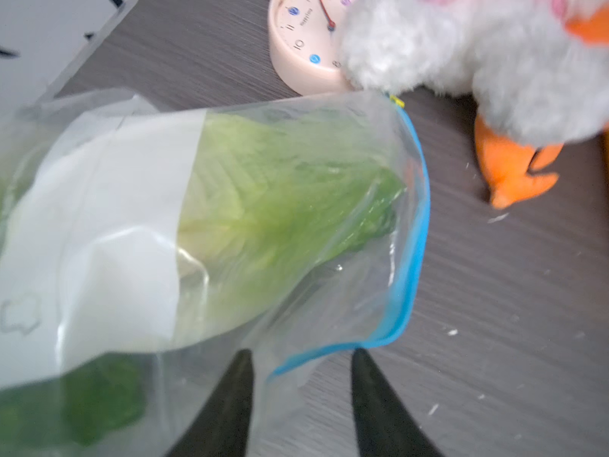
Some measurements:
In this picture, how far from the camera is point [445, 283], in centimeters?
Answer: Point [445, 283] sits about 22.1 cm away.
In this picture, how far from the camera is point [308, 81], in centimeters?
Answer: Point [308, 81] sits about 22.2 cm away.
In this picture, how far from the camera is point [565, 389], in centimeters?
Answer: Point [565, 389] sits about 21.4 cm away.
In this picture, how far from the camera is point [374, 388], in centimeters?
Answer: Point [374, 388] sits about 7.6 cm away.
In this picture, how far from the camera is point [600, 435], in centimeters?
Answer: Point [600, 435] sits about 21.0 cm away.
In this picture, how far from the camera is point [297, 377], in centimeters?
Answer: Point [297, 377] sits about 18.8 cm away.
